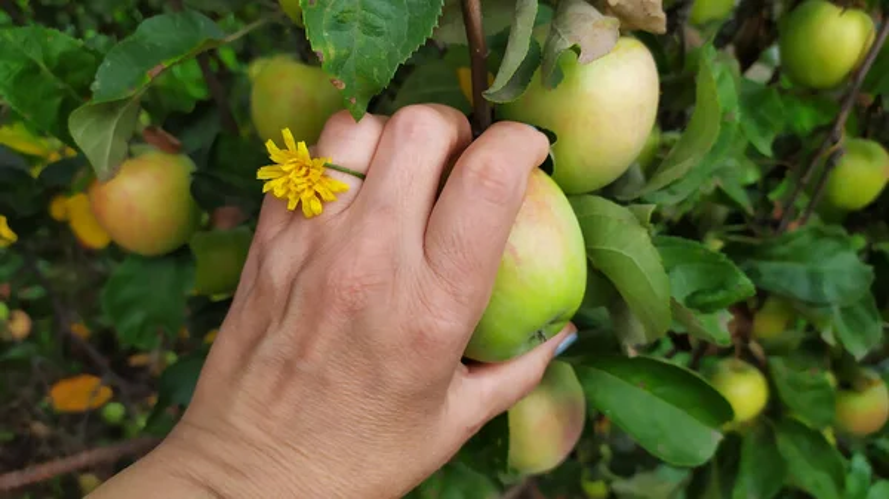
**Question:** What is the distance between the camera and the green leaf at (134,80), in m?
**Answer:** 0.38m.

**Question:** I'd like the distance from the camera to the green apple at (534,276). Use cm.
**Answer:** Looks like 38cm.

